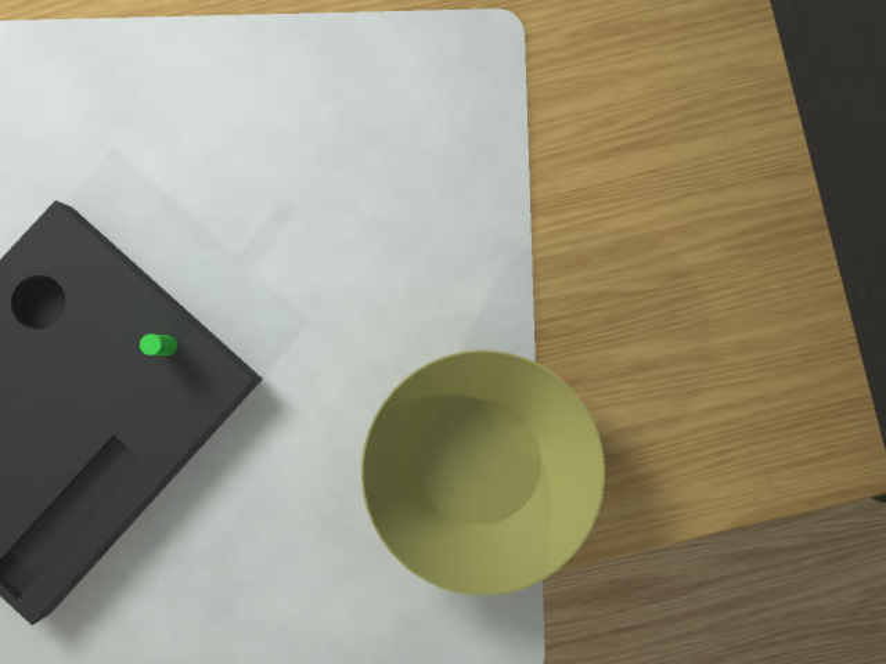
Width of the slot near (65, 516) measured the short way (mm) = 25
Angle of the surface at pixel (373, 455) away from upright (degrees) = 33
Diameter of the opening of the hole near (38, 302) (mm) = 35
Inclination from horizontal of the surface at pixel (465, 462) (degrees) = 0
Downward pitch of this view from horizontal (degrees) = 87
